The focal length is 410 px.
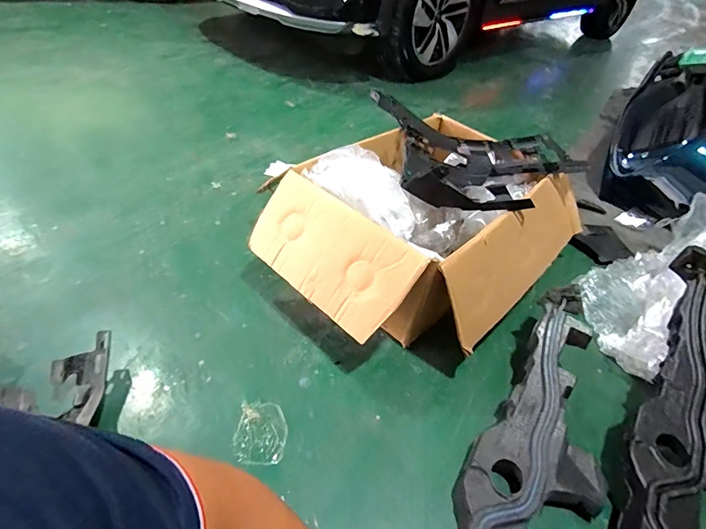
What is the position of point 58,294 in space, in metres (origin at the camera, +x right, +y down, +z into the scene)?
(-0.748, 0.076, 1.047)

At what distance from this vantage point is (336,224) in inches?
37.30

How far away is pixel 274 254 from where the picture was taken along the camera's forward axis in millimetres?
1009

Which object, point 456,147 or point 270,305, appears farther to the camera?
point 456,147

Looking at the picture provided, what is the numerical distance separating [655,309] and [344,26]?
6.220ft

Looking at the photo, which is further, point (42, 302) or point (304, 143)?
point (304, 143)

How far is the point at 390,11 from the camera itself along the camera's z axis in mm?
2168

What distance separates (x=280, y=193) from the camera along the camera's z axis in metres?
1.02

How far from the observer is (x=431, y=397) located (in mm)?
914

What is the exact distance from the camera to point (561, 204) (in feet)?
3.77

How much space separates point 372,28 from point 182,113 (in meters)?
1.03

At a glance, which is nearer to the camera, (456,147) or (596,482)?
(596,482)

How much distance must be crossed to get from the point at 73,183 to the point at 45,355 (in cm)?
78.8

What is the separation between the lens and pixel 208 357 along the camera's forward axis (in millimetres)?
950

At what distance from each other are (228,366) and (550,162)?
1010 millimetres

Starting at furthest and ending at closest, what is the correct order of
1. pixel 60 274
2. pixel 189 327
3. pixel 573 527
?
pixel 60 274
pixel 189 327
pixel 573 527

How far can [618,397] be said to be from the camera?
0.99 meters

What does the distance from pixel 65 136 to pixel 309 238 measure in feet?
4.46

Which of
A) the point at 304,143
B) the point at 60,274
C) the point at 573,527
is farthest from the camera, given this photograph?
the point at 304,143

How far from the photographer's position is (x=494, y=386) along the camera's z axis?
3.158 ft

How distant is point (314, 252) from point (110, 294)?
0.54m

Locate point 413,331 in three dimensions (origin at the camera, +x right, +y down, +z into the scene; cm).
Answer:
(15.1, 16.8, 102.5)

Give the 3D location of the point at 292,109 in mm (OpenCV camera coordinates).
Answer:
(-301, -771, 2045)
